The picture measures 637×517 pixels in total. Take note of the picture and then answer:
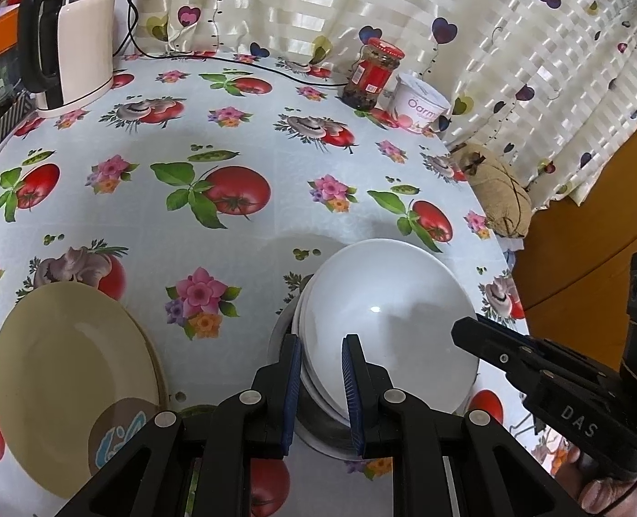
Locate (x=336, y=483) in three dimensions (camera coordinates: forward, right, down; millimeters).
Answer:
(156, 13, 165)

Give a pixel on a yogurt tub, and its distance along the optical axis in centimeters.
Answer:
(421, 104), 41.7 centimeters

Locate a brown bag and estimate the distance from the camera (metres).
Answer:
(494, 190), 0.580 metres

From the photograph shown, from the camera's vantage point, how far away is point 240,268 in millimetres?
221

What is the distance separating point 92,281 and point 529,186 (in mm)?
1109

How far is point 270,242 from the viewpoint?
243 mm

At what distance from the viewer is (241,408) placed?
0.233 ft

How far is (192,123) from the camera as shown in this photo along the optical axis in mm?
293

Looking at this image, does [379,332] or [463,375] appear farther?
[379,332]

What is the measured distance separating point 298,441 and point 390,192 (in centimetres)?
29.5

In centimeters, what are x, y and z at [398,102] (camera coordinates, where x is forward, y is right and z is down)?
(44.1, 14.6, -28.8)

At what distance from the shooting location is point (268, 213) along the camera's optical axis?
0.26 m

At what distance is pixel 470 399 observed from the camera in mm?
228

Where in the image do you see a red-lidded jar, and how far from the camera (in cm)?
(373,75), 38.5 cm

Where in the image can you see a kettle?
(76,45)

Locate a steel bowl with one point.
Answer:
(321, 435)

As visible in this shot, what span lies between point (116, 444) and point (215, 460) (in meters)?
0.12

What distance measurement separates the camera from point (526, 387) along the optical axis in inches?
3.53

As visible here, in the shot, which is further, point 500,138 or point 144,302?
point 500,138

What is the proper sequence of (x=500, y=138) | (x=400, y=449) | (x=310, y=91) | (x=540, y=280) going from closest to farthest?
(x=400, y=449) < (x=310, y=91) < (x=500, y=138) < (x=540, y=280)

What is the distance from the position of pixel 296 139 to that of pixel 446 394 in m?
0.32

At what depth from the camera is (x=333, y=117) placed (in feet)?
1.32
